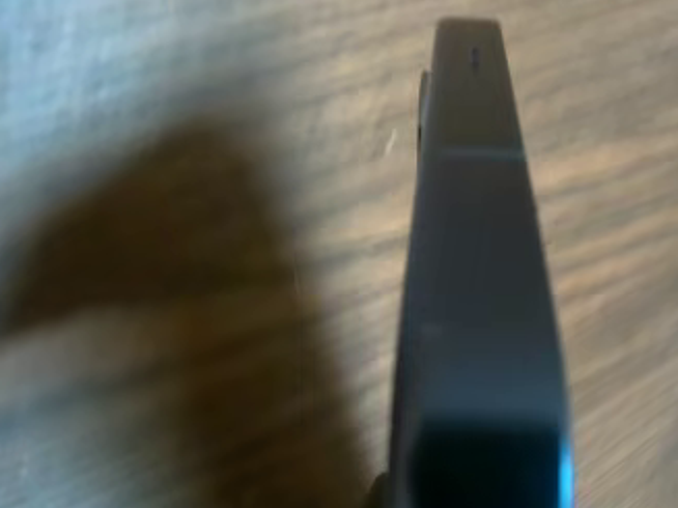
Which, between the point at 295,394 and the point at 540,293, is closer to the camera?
the point at 540,293

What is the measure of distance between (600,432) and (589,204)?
0.249 feet

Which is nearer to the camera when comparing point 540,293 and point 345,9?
point 540,293

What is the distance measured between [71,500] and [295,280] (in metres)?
0.06

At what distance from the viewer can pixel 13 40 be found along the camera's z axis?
0.350 feet

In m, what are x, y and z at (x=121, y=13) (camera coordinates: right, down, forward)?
(-0.034, -0.038, 0.114)

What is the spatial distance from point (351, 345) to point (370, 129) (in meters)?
0.05

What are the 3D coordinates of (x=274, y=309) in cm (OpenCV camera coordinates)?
(-1.2, 1.1, 13.7)

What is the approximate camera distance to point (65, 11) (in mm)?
110

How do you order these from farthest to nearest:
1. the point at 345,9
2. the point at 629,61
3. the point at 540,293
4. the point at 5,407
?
the point at 629,61 → the point at 345,9 → the point at 5,407 → the point at 540,293

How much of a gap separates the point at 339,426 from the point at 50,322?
0.06 metres

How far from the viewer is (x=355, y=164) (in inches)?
5.60

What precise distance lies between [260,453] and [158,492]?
0.02 metres

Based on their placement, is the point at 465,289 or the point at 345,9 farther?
the point at 345,9

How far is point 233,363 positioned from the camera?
0.13 metres

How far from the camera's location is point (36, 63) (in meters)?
0.11

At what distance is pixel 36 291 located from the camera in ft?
0.37

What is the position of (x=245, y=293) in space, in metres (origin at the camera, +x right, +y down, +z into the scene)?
(-0.017, 0.008, 0.133)

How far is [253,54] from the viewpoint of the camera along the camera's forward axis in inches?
4.99

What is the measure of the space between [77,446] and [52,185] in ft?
0.14

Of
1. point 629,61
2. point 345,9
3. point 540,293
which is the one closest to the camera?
point 540,293

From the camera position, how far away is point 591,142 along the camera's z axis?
18.3 centimetres

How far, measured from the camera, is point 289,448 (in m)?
0.14
